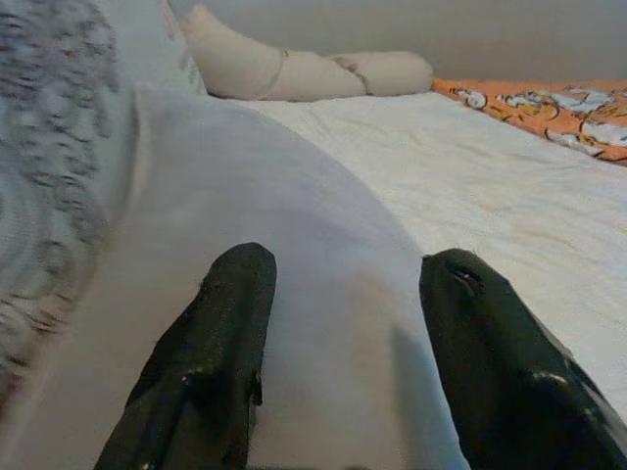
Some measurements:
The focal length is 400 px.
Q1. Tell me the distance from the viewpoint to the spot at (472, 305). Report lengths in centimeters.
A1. 7.6 cm

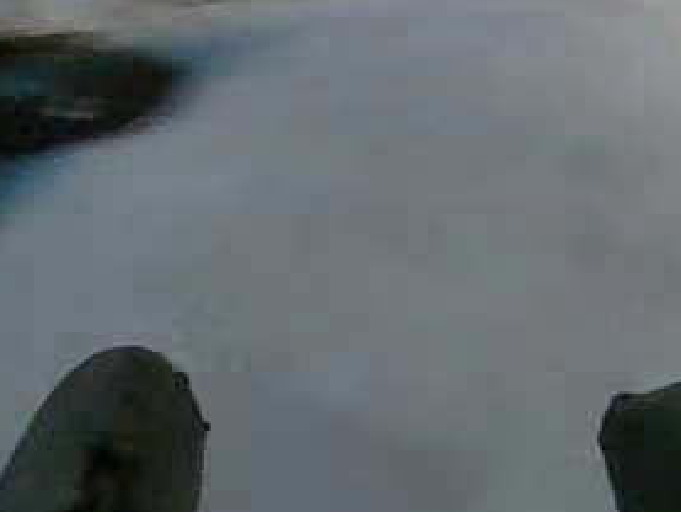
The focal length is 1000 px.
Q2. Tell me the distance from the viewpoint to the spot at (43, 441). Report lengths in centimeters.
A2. 8.0 cm

